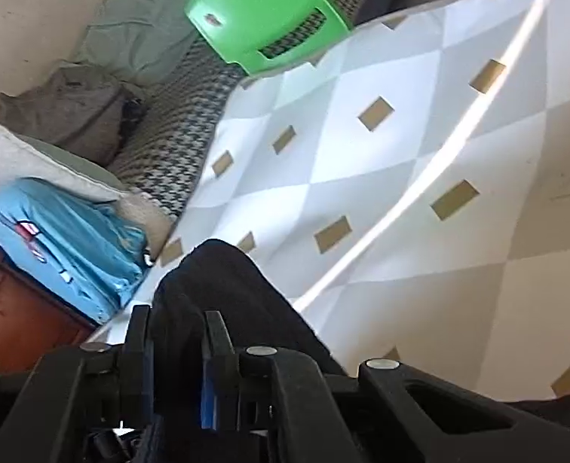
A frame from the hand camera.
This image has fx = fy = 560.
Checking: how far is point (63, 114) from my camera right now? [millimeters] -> About 1301 mm.
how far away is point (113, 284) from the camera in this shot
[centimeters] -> About 87.3 cm.
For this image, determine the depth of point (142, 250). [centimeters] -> About 90.5 cm.
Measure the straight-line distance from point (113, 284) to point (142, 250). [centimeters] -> About 7.5 cm.
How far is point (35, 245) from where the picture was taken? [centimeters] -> About 83.8 cm.
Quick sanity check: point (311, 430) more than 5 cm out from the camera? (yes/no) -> Yes.
